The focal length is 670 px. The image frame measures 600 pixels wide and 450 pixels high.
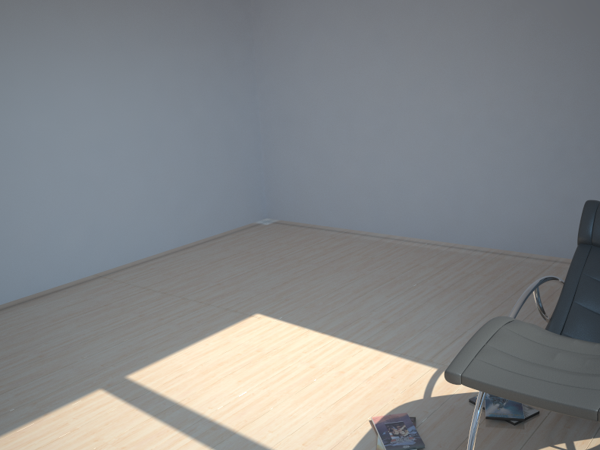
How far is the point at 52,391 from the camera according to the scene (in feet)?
13.3

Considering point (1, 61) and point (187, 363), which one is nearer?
point (187, 363)

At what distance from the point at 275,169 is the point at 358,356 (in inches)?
149

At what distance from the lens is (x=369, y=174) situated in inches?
271

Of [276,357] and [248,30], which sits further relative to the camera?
[248,30]

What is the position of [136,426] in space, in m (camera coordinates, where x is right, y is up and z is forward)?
(-0.87, -1.07, 3.61)

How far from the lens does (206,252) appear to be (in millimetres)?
6825

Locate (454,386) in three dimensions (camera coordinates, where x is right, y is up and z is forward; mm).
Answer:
(873, -911, 3804)

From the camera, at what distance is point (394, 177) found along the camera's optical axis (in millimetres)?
6711

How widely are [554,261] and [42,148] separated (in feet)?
14.7

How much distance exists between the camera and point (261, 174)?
307 inches

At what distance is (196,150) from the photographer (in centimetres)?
698

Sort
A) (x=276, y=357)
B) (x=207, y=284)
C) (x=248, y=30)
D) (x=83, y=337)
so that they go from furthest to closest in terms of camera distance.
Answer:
(x=248, y=30), (x=207, y=284), (x=83, y=337), (x=276, y=357)

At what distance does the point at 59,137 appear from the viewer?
5.76m

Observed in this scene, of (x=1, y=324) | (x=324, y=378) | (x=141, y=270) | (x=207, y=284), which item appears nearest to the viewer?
(x=324, y=378)

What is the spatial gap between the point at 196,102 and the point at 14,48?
1.97 m

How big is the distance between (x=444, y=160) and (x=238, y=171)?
2.36 metres

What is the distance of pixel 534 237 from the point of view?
19.5ft

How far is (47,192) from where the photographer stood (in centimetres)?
573

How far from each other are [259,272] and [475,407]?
10.8 feet

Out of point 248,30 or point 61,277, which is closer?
point 61,277

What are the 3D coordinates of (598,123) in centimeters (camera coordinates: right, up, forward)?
(240, 82, 538)

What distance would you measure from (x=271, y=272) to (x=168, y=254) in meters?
1.33
